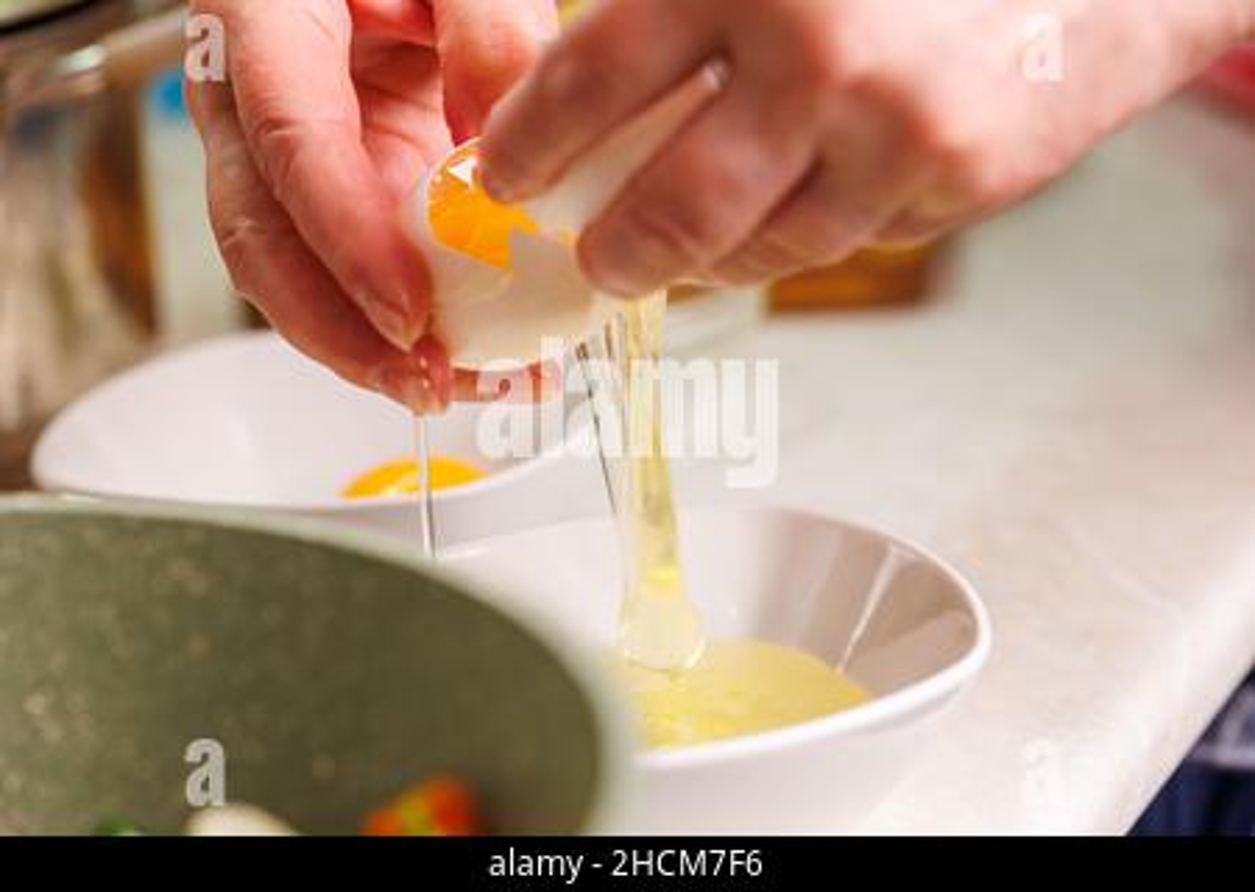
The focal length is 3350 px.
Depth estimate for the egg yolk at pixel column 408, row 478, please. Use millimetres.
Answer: It's about 850 mm away.
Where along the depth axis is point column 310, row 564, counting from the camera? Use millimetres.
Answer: Looks like 583 mm.
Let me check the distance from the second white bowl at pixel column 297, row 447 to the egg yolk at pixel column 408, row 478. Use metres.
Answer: It's about 0.071 m.
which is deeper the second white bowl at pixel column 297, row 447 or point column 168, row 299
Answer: Point column 168, row 299, by depth.
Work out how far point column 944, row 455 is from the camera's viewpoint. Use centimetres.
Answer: It's roughly 93.3 cm from the lens.
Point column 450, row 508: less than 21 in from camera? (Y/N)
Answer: N.
